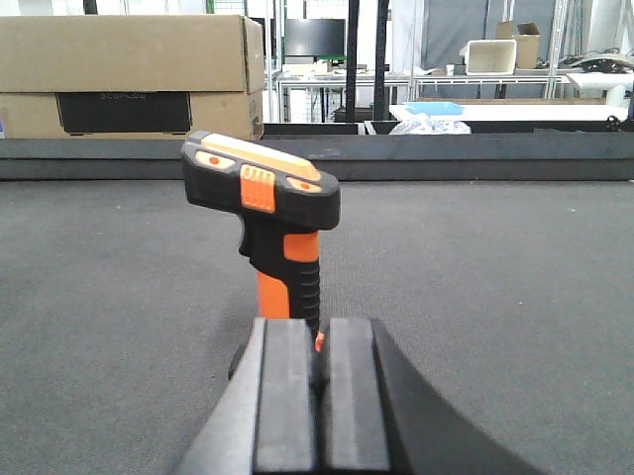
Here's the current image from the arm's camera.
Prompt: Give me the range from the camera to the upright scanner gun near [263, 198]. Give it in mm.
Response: 301 millimetres

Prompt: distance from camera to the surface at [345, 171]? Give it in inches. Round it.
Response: 36 inches

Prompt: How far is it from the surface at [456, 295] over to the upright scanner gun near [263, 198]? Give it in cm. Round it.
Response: 28 centimetres

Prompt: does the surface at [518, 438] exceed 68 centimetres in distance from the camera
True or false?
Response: false

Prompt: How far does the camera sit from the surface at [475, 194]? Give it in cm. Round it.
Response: 83 centimetres

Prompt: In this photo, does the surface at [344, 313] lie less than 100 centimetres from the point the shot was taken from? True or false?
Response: true

